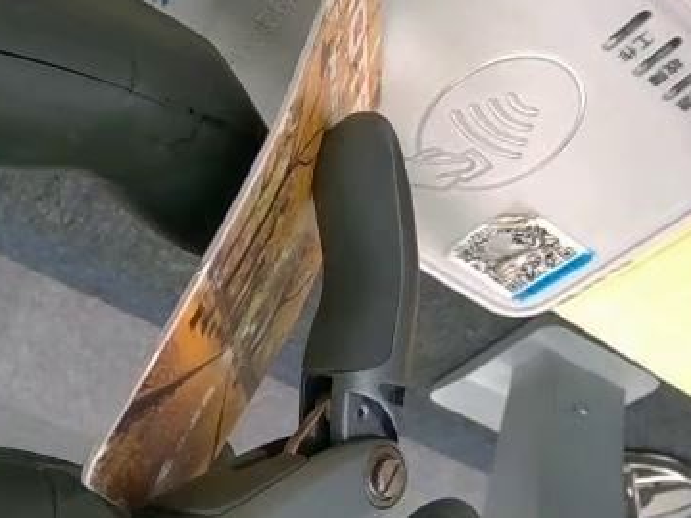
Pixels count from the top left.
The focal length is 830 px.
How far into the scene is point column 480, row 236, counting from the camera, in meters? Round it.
0.2 m
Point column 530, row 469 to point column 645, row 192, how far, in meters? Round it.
1.2 m
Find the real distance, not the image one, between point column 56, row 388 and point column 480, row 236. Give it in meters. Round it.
1.6 m
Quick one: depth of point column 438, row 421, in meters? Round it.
1.6 m
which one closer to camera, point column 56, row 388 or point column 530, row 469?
point column 530, row 469
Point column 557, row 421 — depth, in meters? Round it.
1.3 m
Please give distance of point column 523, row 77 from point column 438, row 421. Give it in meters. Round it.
1.5 m
